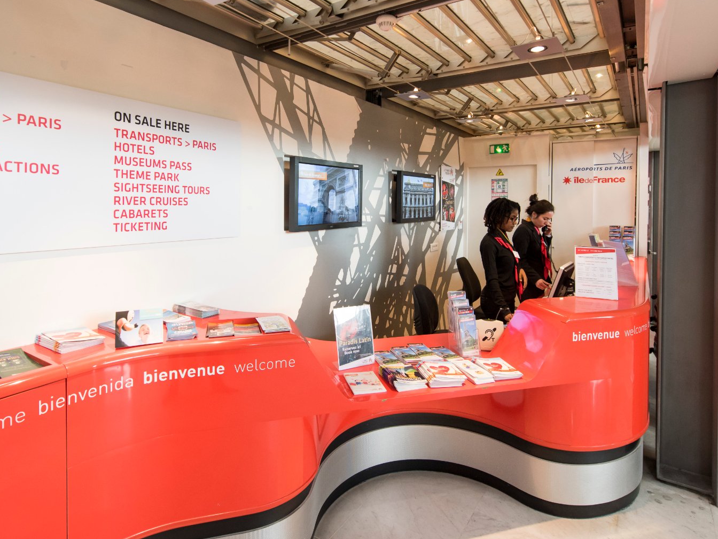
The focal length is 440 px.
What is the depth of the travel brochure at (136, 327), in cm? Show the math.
Edge pixels: (115, 327), (163, 327)
Actual size: about 21.6 cm
Size in the image = 163 - 115 = 48 px
Depth = focal length * actual size / size in the image = 440 * 21.6 / 48 = 198.0 cm
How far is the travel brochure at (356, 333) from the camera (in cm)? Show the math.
Edge pixels: (351, 306), (357, 366)
Actual size: about 31.7 cm
Size in the image = sqrt((357 - 351)^2 + (366 - 306)^2) = 60 px
Depth = focal length * actual size / size in the image = 440 * 31.7 / 60 = 232.5 cm
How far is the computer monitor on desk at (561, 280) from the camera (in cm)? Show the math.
Edge pixels: (565, 264), (565, 296)
Actual size: about 25.5 cm
Size in the image = 296 - 264 = 32 px
Depth = focal length * actual size / size in the image = 440 * 25.5 / 32 = 350.6 cm
